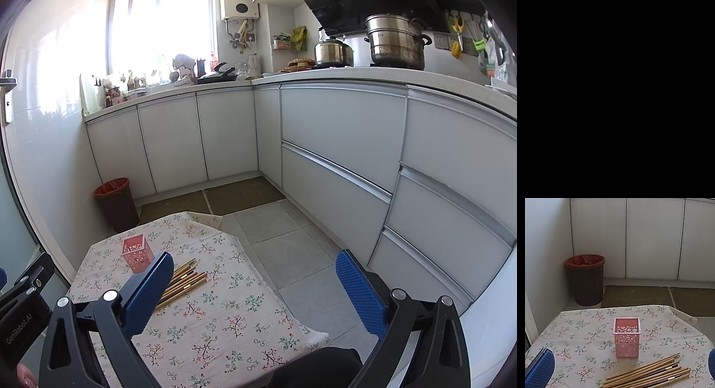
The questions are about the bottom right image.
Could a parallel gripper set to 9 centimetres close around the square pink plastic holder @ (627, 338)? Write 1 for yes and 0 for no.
1
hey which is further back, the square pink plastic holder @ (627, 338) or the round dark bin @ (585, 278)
The round dark bin
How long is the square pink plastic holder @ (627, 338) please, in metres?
Approx. 0.124 metres
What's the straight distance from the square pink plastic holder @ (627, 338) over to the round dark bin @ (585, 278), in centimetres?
Approx. 74.3 centimetres
